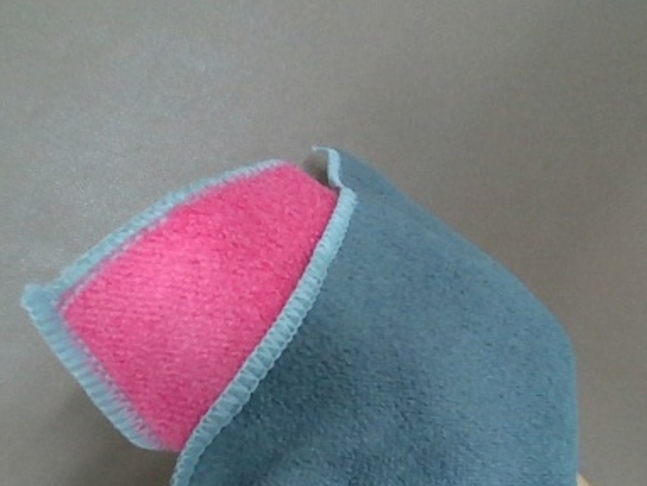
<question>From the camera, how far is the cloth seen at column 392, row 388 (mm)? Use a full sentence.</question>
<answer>The estimated depth of the cloth seen at column 392, row 388 from the camera is 173 millimetres.</answer>
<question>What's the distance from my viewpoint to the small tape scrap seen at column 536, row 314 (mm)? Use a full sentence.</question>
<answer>I don't see any small tape scrap in this image.</answer>
